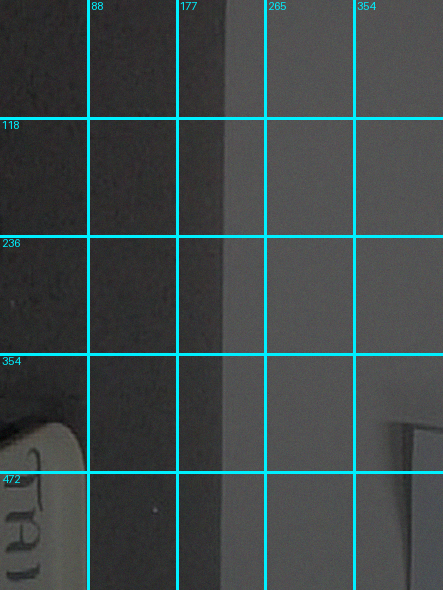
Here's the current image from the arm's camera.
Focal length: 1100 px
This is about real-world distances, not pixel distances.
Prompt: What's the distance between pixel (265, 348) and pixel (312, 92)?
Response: 160 mm

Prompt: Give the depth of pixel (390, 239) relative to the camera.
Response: 656 mm

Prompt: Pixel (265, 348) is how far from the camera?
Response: 687 mm

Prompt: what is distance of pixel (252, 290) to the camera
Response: 685 mm

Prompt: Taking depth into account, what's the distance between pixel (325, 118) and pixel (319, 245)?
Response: 77 mm

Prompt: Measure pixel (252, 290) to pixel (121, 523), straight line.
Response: 191 mm

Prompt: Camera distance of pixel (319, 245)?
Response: 669 mm

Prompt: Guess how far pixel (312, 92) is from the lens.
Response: 658 mm

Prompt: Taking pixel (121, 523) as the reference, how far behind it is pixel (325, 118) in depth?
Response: 110 mm

